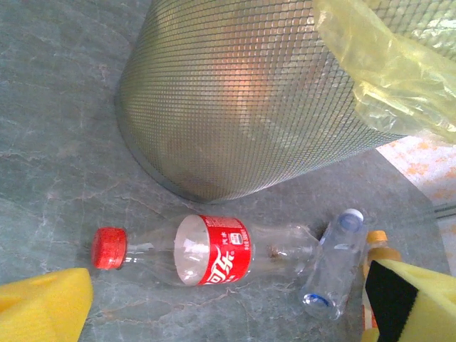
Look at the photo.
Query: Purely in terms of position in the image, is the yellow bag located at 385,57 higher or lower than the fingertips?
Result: Higher.
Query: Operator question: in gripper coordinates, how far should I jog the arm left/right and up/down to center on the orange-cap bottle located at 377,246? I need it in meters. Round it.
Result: right by 0.24 and down by 0.23
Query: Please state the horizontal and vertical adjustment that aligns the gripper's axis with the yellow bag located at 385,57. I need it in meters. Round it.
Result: right by 0.06 and up by 0.06
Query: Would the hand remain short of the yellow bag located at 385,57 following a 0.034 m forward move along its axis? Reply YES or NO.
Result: YES.
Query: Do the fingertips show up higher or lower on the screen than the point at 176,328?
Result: Higher.
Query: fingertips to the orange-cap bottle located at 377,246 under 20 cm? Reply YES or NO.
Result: NO.
